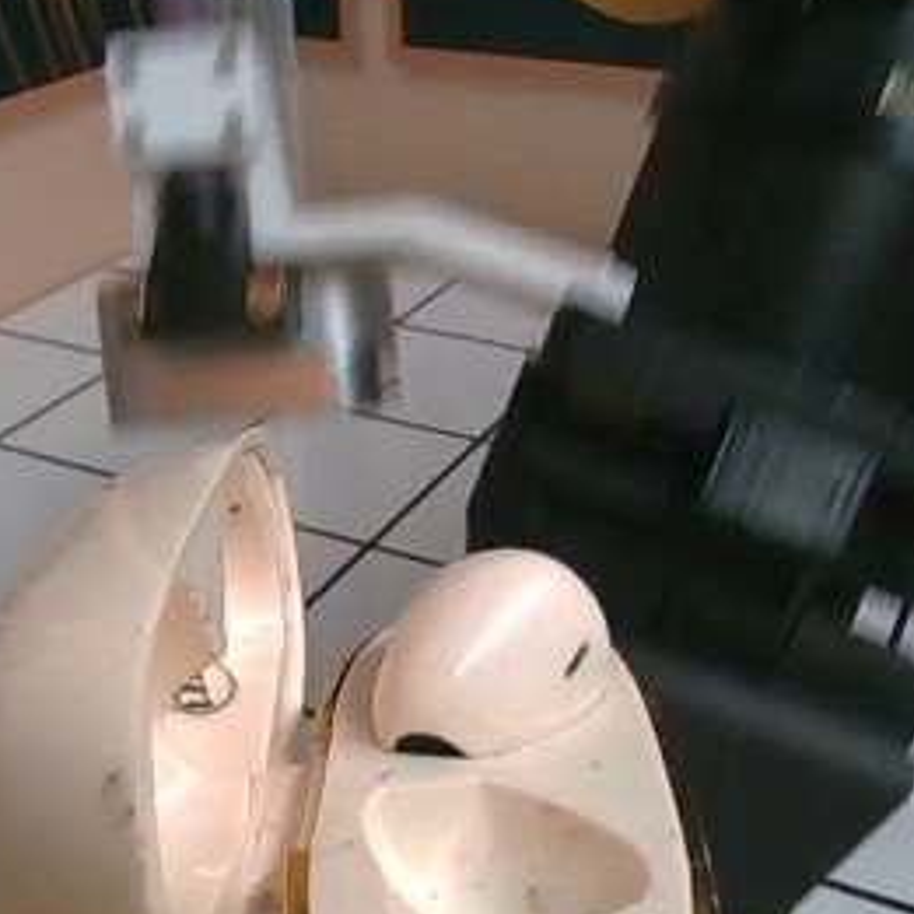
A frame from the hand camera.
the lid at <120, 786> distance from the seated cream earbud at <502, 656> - 3 cm
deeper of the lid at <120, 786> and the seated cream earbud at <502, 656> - the seated cream earbud
